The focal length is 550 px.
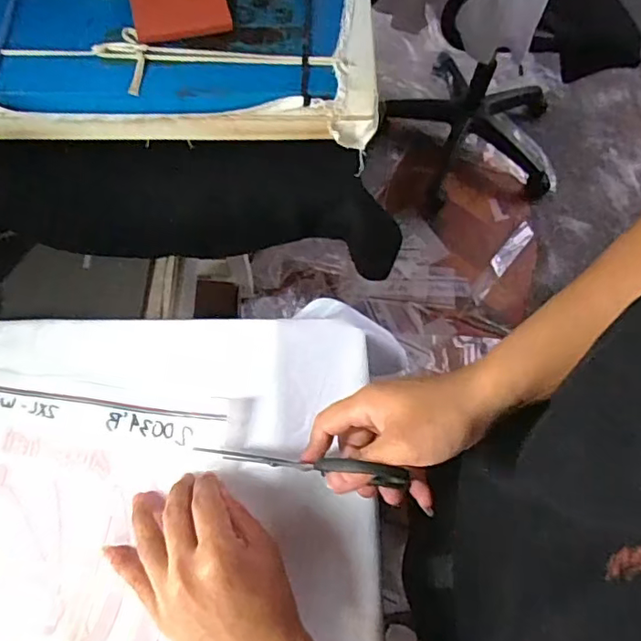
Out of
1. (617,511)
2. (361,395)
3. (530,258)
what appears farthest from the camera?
(530,258)

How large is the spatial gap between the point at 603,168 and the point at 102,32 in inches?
61.96

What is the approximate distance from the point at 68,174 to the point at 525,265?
124.6cm

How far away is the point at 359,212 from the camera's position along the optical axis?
0.59 metres

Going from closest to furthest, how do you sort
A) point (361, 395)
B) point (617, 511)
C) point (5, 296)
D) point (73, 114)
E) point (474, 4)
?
1. point (617, 511)
2. point (361, 395)
3. point (73, 114)
4. point (5, 296)
5. point (474, 4)

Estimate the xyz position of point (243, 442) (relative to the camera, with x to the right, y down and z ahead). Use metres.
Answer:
(-0.061, 0.096, 0.436)

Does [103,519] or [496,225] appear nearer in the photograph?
[103,519]

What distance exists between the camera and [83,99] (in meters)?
0.44

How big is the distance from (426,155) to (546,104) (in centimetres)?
42.7

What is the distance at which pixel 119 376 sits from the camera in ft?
1.52

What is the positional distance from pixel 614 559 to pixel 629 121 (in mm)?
1836

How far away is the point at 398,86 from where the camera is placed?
5.078ft

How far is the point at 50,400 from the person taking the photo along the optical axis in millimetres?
451

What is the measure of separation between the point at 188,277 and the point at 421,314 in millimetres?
920

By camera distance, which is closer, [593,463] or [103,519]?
[593,463]

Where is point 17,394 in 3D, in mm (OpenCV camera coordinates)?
(-247, 60, 452)

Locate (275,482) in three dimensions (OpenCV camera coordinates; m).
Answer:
(-0.035, 0.126, 0.428)

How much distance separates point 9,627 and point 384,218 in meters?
0.48

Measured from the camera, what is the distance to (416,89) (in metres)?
1.56

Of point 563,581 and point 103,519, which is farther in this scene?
point 103,519

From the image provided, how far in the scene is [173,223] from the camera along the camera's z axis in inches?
22.98

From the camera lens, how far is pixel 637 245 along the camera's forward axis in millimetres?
361

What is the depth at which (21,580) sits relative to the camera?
1.297 ft
